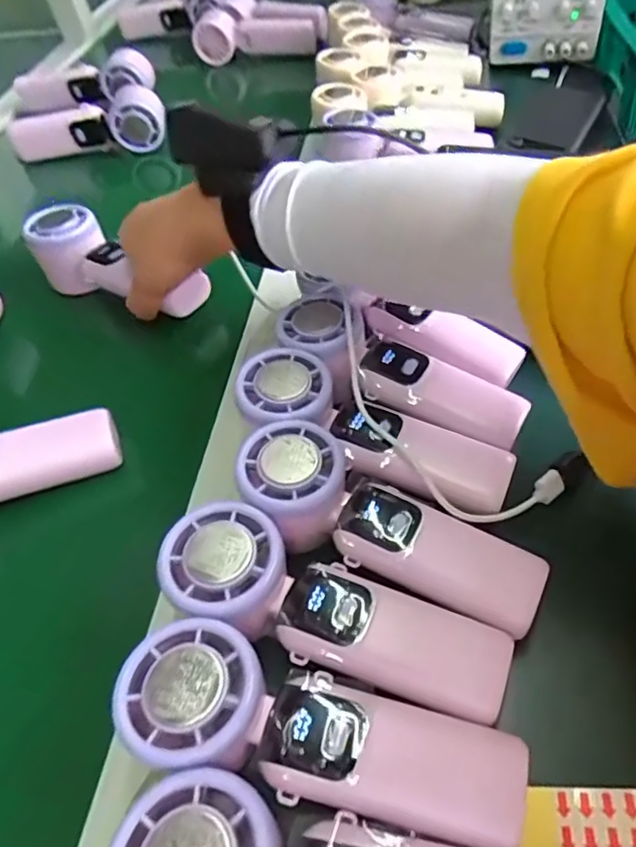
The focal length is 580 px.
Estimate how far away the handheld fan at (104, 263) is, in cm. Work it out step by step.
Edges: (23, 221), (192, 314)
Physical span ~ 15.7 cm
Span in the image = sqrt((192 - 23)**2 + (314 - 221)**2) = 193 px
Distance from the camera = focal length * physical span / span in the image = 580 * 15.7 / 193 = 47.2 cm
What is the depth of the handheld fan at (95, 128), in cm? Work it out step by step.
Edges: (6, 130), (165, 117)
Physical span ~ 18.1 cm
Span in the image = sqrt((165 - 6)**2 + (130 - 117)**2) = 160 px
Distance from the camera = focal length * physical span / span in the image = 580 * 18.1 / 160 = 65.6 cm
